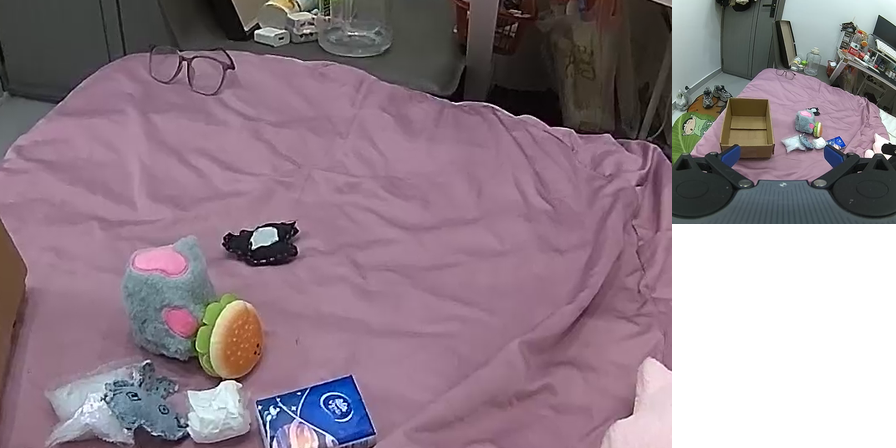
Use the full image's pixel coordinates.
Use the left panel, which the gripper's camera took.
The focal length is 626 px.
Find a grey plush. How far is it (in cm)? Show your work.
Location: (163, 297)
Endpoints: (156, 248), (186, 360)
Apparent size = √((186 - 156)² + (360 - 248)²) = 116 px
Physical size ≈ 9.0 cm
Depth = focal length × physical size / apparent size = 626 × 9.0 / 116 = 48.6 cm
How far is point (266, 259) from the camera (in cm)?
55.0
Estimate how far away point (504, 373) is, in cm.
42.6
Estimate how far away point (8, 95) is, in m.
1.775
